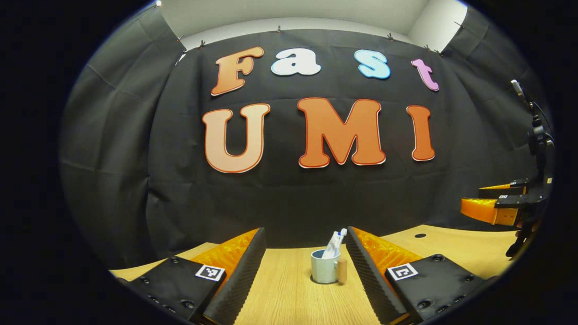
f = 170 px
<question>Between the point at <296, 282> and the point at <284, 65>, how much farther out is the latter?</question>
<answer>~31.9 cm</answer>
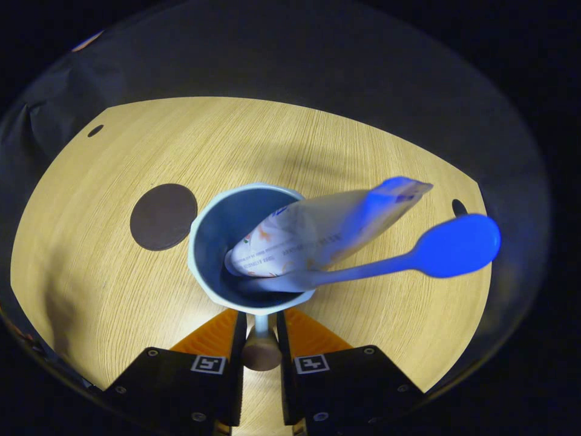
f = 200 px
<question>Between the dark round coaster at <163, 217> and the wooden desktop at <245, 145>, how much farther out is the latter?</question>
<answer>~6.2 cm</answer>
